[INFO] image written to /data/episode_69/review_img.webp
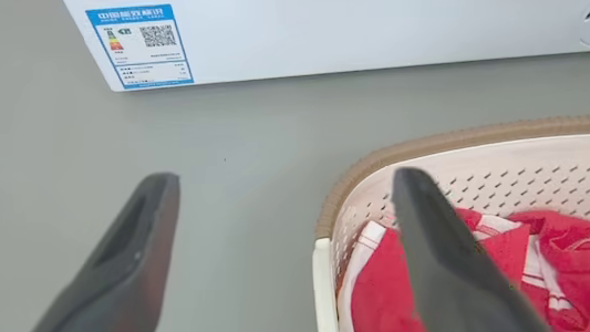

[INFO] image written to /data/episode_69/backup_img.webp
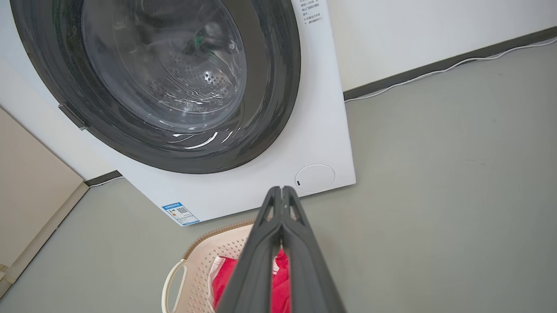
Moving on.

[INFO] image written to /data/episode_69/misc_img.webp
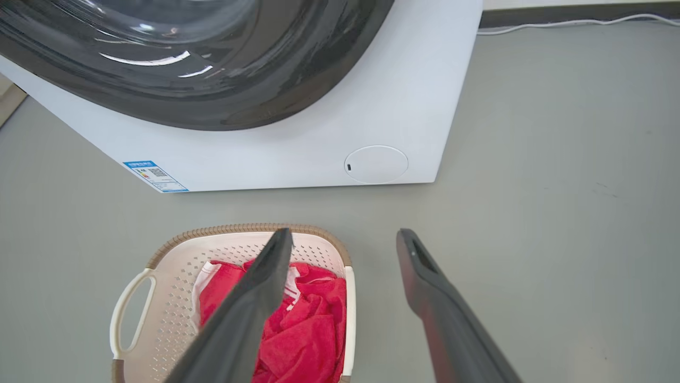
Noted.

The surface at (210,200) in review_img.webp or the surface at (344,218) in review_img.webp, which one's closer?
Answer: It's the surface at (344,218) in review_img.webp.
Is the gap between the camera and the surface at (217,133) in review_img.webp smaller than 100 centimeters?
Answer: Yes
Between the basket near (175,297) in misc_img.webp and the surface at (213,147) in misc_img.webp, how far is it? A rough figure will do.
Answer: I'd say 24 centimeters.
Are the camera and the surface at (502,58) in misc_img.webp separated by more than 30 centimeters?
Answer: Yes
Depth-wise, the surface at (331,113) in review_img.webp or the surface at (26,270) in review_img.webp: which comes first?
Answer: Should be the surface at (26,270) in review_img.webp.
